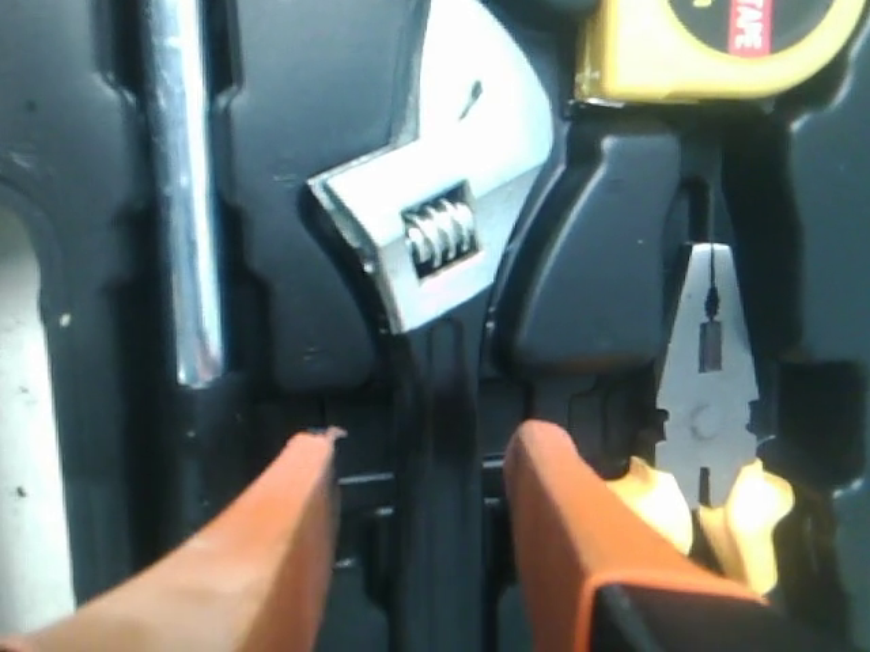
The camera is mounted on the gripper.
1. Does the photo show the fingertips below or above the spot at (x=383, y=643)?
above
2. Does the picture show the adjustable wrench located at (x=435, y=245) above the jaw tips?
yes
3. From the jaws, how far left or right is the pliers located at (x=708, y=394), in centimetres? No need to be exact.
6 cm right
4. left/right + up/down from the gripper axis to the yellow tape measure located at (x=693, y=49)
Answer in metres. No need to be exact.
0.05 m right; 0.07 m up
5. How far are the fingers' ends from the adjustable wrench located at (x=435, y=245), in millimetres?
roughly 43 mm
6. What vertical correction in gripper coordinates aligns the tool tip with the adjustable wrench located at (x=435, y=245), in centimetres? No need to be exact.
4 cm up
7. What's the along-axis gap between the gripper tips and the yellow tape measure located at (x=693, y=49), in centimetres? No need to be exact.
roughly 4 cm
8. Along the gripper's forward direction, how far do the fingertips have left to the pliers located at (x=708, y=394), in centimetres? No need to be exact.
roughly 3 cm
